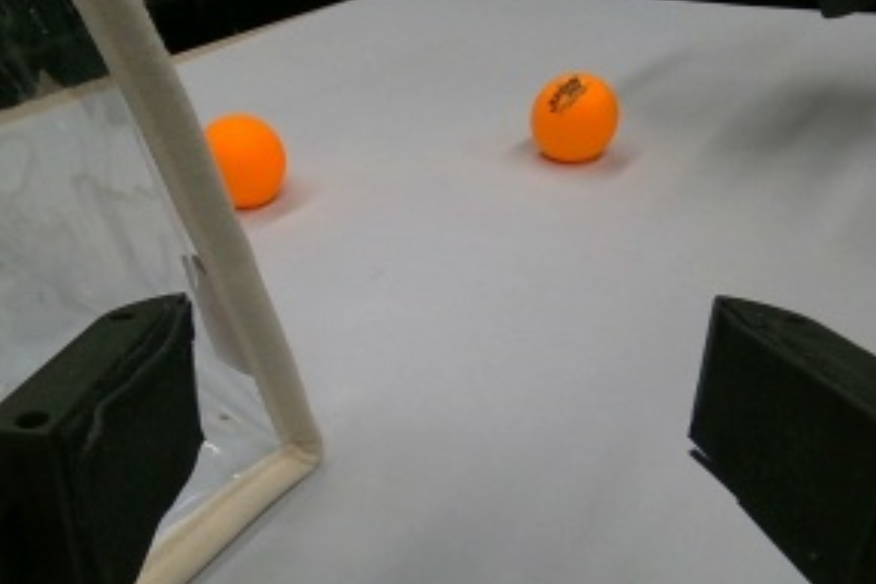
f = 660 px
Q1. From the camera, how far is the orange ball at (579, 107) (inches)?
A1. The orange ball at (579, 107) sits about 11.7 in away.

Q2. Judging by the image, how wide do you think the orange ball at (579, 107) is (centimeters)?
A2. Somewhere near 4.0 cm.

